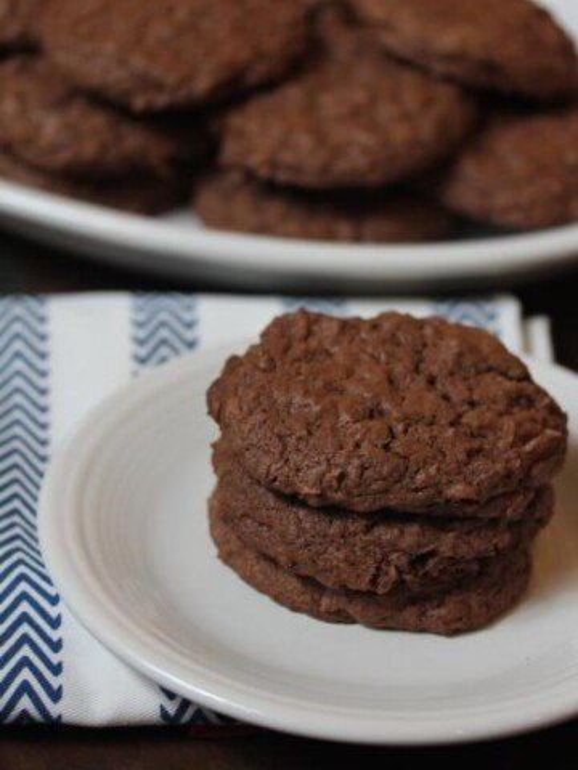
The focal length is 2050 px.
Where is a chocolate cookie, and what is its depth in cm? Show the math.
Pixel: (386, 413)
Opposite edges: (209, 397), (565, 432)
Span in pixels = √((565 - 209)² + (432 - 397)²) = 358 px
Actual span ≈ 7.5 cm
Distance = focal length × actual span / span in pixels = 2050 × 7.5 / 358 = 42.9 cm
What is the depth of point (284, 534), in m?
0.430
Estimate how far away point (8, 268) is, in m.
0.622
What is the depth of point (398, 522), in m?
0.424
